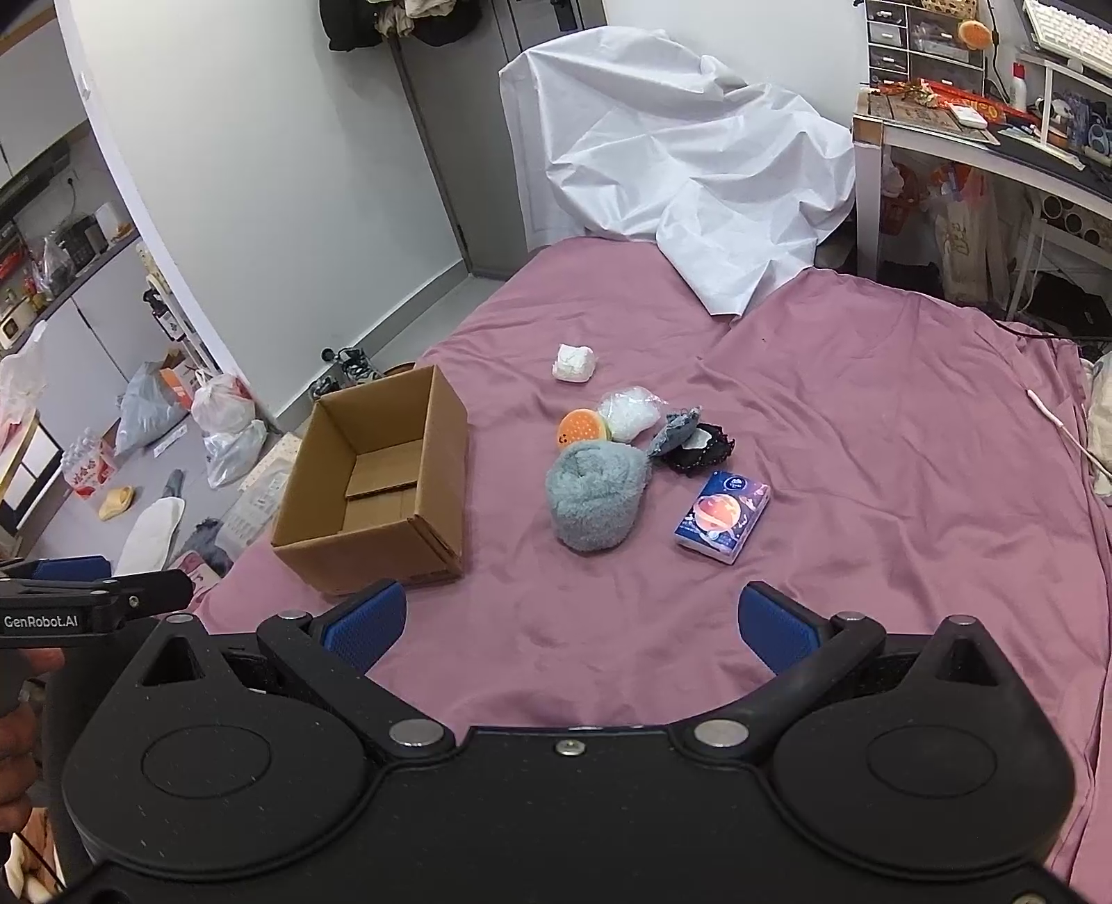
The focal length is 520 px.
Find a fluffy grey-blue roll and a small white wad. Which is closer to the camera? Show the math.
Fluffy grey-blue roll: at (598, 494), depth ~ 39.3 cm
Small white wad: at (575, 362), depth ~ 57.1 cm
Depths: 39.3 < 57.1
Answer: fluffy grey-blue roll
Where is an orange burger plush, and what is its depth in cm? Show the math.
Position in the image: (581, 428)
Opposite edges: (556, 431), (606, 422)
Apparent size = sqrt((606 - 556)**2 + (431 - 422)**2) = 51 px
Physical size ~ 4.8 cm
Depth = focal length * physical size / apparent size = 520 * 4.8 / 51 = 48.9 cm
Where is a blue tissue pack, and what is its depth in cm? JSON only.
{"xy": [723, 517], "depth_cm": 39.0}
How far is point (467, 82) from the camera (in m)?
1.22
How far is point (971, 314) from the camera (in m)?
0.50
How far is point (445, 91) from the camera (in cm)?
128.0
